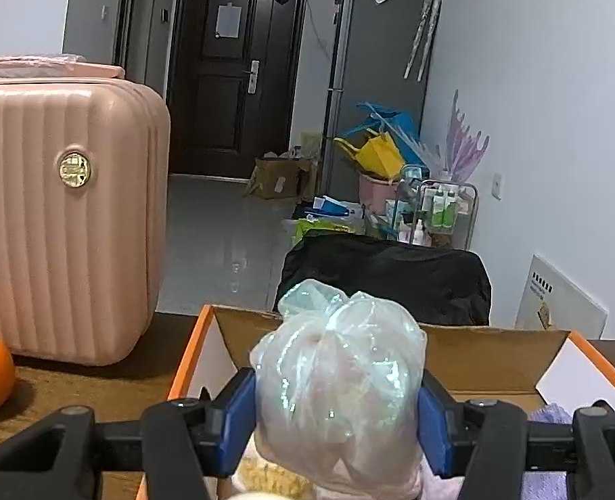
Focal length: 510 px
What's the camera's distance to the purple cloth at [545, 494]? Use a full sentence.
The depth of the purple cloth at [545, 494] is 10.1 inches.

what depth is the pink ribbed case at [1, 222] at
Use a full sentence.
In this image, the depth of the pink ribbed case at [1, 222] is roughly 13.4 inches.

In this picture, how far from the camera is the open orange-edged box at [569, 353]? Use a full sentence.
From where the picture was taken, the open orange-edged box at [569, 353] is about 15.9 inches away.

How much farther than the spot at pixel [87, 457] is the brown bench at [68, 390] from the camera? Use a full sentence.
The depth gap between the spot at pixel [87, 457] and the farther brown bench at [68, 390] is 11.4 inches.

What is the distance between the camera and the spot at pixel [291, 311]? Use a full sentence.
Relative to the camera, the spot at pixel [291, 311] sits at a depth of 6.0 inches.

How far is the spot at pixel [151, 51] from me, looking through this camera? Use a full sentence.
Seen from the camera, the spot at pixel [151, 51] lies at a depth of 147.3 inches.

